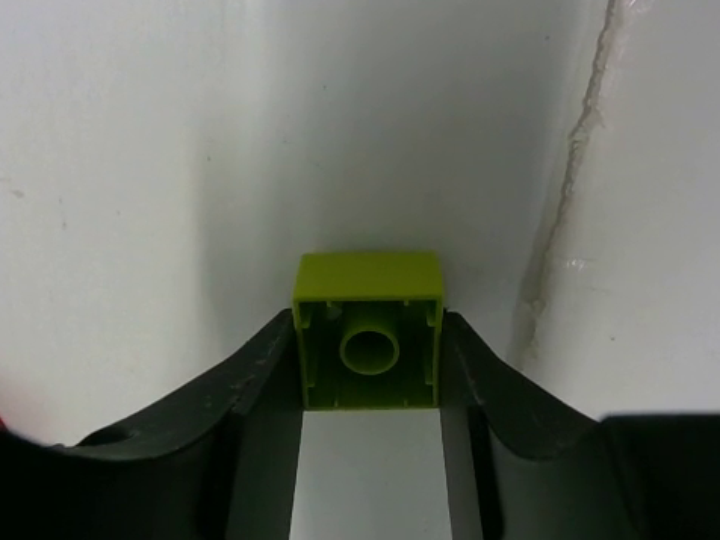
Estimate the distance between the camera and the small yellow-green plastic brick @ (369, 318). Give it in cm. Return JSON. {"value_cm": 12.7}
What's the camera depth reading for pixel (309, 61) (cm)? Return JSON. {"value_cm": 12.1}
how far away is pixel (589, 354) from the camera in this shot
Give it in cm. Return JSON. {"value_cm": 15.7}
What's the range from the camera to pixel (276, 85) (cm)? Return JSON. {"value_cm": 12.3}
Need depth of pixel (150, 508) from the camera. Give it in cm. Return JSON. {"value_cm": 5.6}
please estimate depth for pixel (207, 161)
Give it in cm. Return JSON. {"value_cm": 13.1}
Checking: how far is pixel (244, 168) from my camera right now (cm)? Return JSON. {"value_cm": 13.2}
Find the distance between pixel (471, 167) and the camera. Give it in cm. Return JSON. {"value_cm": 13.3}
